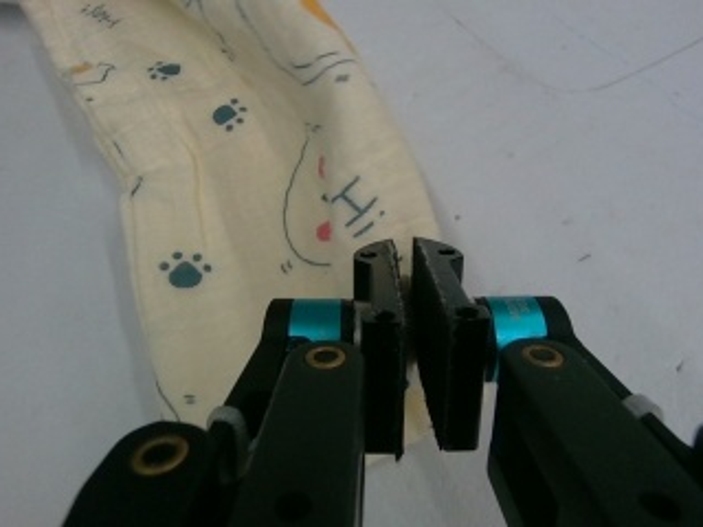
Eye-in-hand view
Q: What's the range from the camera to the cloth located at [220, 165], in cm? Round it. Say it as you would aloud.
A: Nineteen centimetres
Q: For the spot at [150, 466] and the spot at [506, 176], whose distance to the camera is larger?
A: The spot at [506, 176]
Q: Which is nearer to us in this shot, the spot at [376, 77] or the spot at [561, 227]?
A: The spot at [561, 227]
Q: what's the real distance the spot at [561, 227] to the cloth located at [220, 165]
(in cm) Round it. Say it as you would aloud.
A: Thirteen centimetres
Q: Guess how far the spot at [644, 148] is from the lens. (in cm) Round it. Say it as you would aloud.
A: Eighteen centimetres
Q: How far apart are the spot at [376, 77] and the spot at [506, 176] in real space, point to point, in cm? Round it. Say it as you would aloud.
A: Eight centimetres
Q: Range to the spot at [504, 484], in cm? Round it. Say it as you would aloud.
A: Seven centimetres
Q: Is the spot at [616, 163] less than 41 centimetres away from where the picture was taken? Yes or no?
A: Yes
